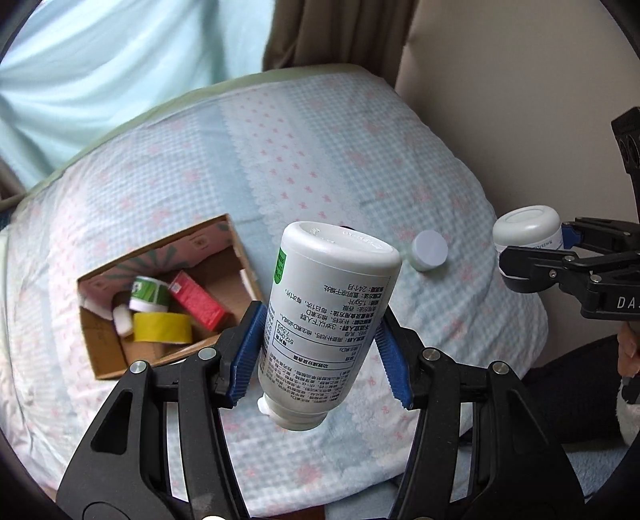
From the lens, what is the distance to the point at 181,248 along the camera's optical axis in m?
0.325

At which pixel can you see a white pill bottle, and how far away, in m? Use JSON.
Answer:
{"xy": [328, 312], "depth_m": 0.078}

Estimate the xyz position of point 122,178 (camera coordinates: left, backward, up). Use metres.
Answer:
(0.473, -0.429, 0.169)

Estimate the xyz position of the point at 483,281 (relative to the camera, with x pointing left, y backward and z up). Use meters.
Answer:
(-0.330, -0.413, -0.064)

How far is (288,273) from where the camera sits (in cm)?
8.5

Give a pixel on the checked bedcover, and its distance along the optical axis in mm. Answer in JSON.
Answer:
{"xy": [340, 160], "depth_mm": 494}

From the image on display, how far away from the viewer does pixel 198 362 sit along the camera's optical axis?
0.067m

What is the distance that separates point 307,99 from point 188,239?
490 mm

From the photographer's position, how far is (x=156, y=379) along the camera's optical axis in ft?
0.200

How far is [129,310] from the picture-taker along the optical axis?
12.77 inches

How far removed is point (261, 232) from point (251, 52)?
0.726 metres

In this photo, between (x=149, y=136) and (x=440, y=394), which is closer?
(x=440, y=394)

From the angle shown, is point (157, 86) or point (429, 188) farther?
point (157, 86)

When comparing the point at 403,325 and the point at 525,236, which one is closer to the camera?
the point at 525,236

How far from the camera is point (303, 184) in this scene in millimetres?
461

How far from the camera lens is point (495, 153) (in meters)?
0.523

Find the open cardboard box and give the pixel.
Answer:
(104, 344)

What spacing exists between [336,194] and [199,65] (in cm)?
71.9

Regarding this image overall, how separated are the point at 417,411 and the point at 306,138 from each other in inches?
22.90

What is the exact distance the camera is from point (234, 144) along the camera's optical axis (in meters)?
0.487
